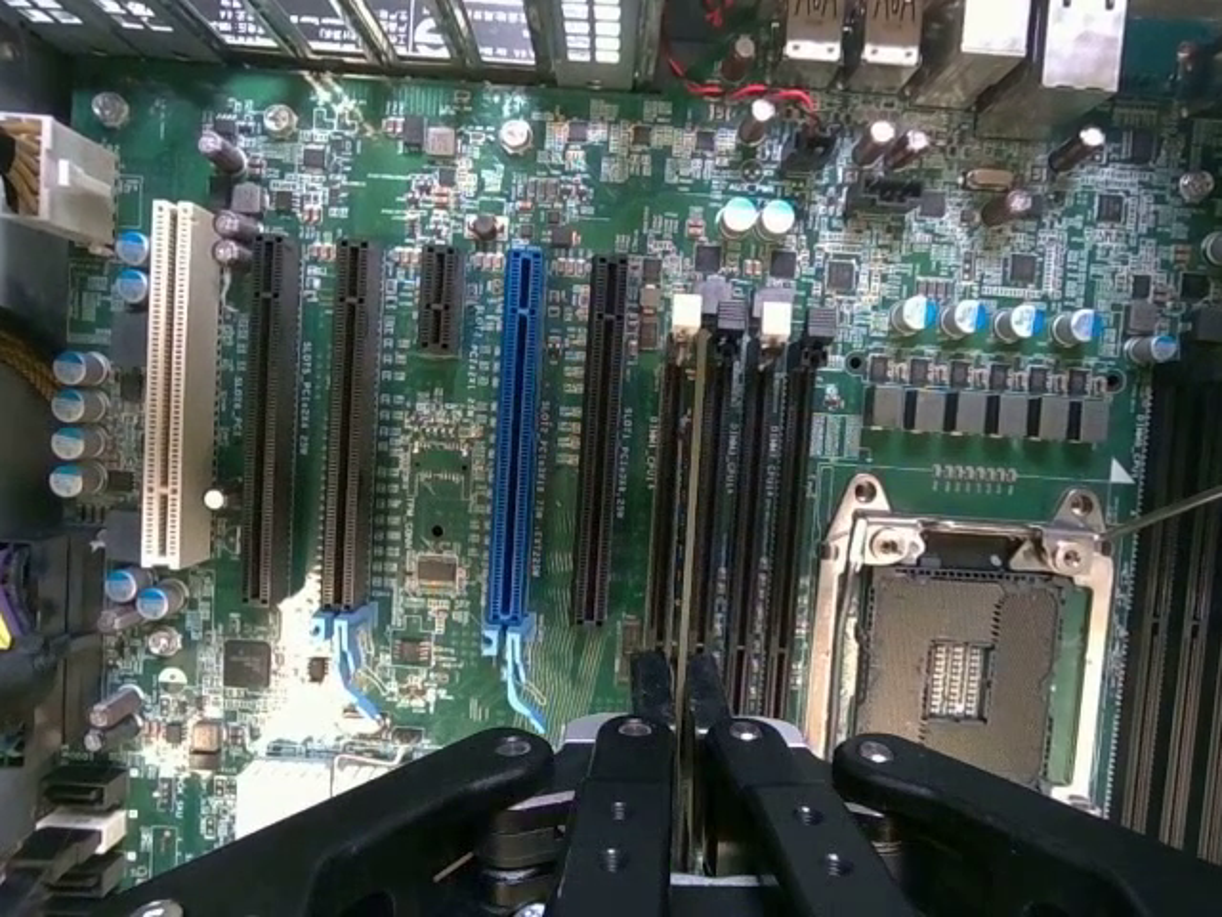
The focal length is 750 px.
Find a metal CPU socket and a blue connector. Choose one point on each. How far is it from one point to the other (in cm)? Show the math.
Metal CPU socket: pixel (955, 652), depth ≈ 19.1 cm
Blue connector: pixel (512, 440), depth ≈ 18.2 cm
Difference across the image ≈ 12.4 cm
Depth difference = 19.1 − 18.2 = 0.9 cm
Straight-line distance = √(difference across the image² + depth difference²) = √(12.4² + 0.9²) = 12.4 cm
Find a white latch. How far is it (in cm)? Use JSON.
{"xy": [688, 316], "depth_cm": 16.8}
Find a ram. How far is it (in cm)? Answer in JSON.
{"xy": [688, 501], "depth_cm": 18.6}
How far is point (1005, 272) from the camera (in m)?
0.186
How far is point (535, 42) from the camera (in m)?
0.165
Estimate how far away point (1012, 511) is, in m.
0.190
